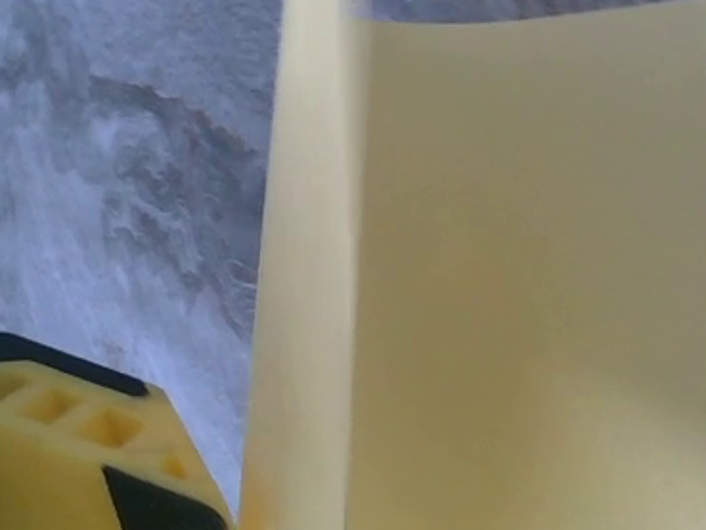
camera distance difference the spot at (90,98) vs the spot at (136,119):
5cm.
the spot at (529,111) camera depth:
13cm.
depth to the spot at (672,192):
11cm.
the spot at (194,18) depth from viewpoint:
25cm.
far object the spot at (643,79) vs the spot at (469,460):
The spot at (469,460).
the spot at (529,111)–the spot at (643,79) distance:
2cm.
